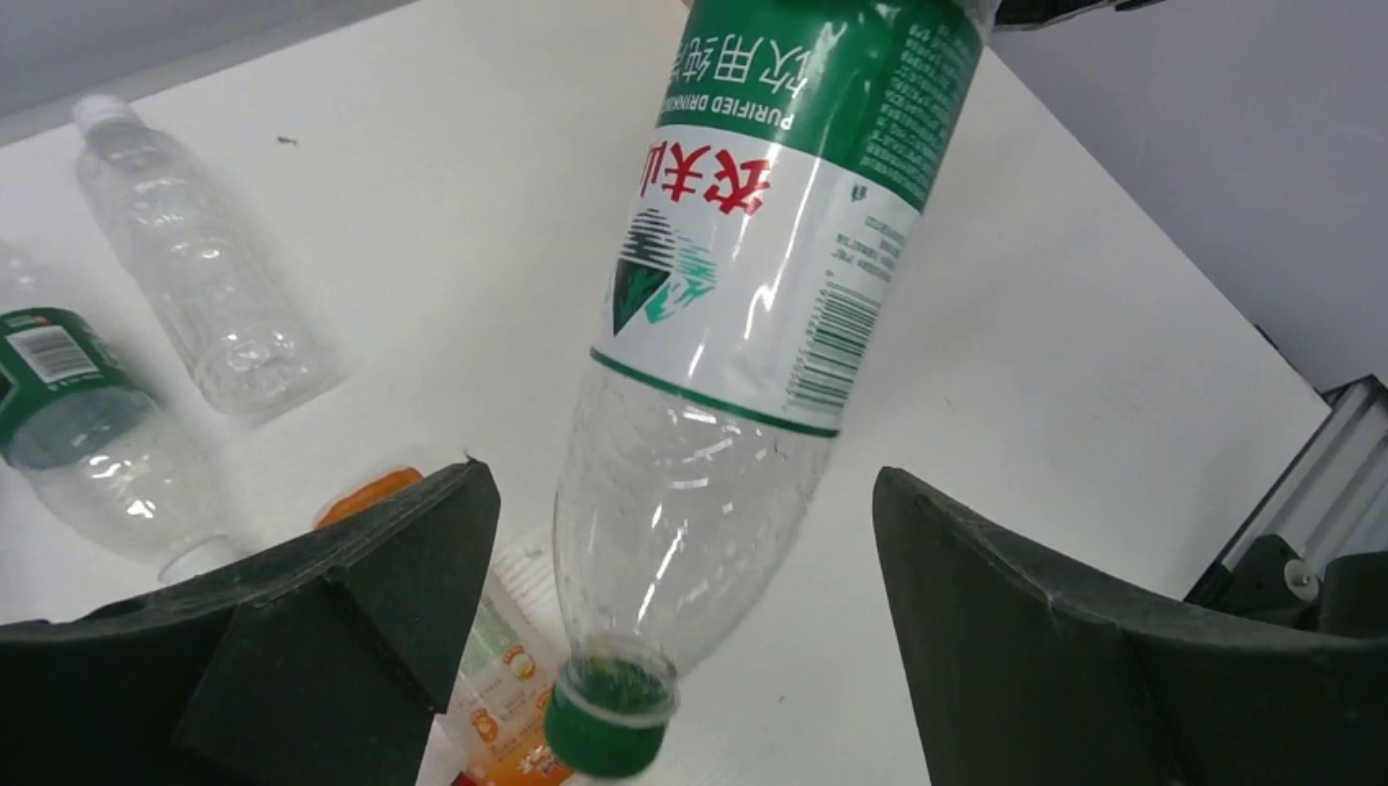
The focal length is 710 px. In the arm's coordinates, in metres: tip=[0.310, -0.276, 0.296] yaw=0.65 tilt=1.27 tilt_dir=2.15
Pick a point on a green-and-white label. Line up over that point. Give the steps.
Green-and-white label: at (812, 107)
Spot straight below the gripper: (680, 481)
Gap right in the picture ≈ 0.016 m
Gap up in the picture ≈ 0.062 m
Picture right, in the arm's axes = (cos(yaw), sin(yaw)) = (cos(0.65), sin(0.65)) = (0.796, 0.605)
Picture up, in the arm's axes = (-sin(yaw), cos(yaw)) = (-0.605, 0.796)
Move = gap right · picture right + gap up · picture up = 0.016 · (0.796, 0.605) + 0.062 · (-0.605, 0.796) = (-0.025, 0.059) m
Goal = tip + move = (0.310, -0.276) + (-0.025, 0.059) = (0.285, -0.217) m
Length of the move = √((-0.025)² + 0.059²) = 0.064 m
Lined up already (within 0.02 m)? 0.064 ≥ 0.02, so no
